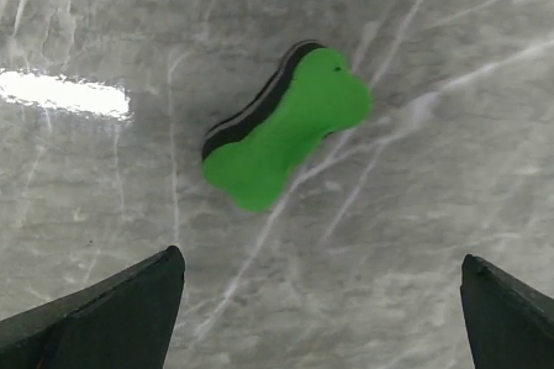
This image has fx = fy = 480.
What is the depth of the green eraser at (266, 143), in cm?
19.7
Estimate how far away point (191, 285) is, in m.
0.244
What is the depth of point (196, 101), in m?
0.202
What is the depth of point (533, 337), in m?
0.090
